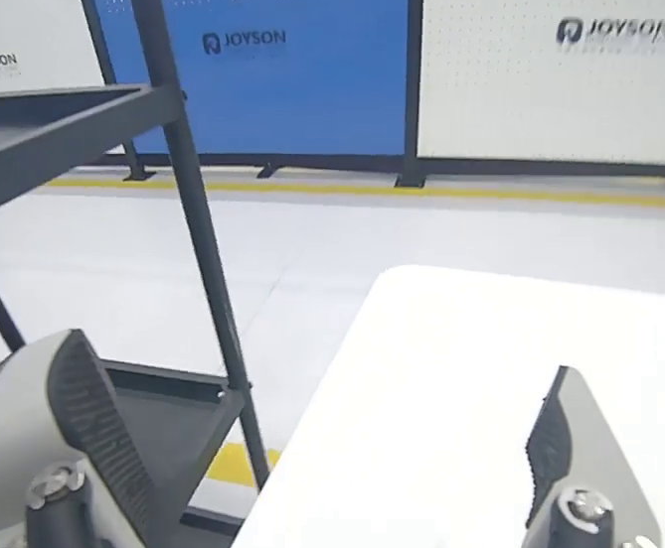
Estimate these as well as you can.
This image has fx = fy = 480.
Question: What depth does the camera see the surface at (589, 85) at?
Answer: 6.5 feet

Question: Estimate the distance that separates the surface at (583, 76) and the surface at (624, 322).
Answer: 6.5 feet

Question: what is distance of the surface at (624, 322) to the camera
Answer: 1.1 feet

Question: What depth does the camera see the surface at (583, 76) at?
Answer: 6.5 feet

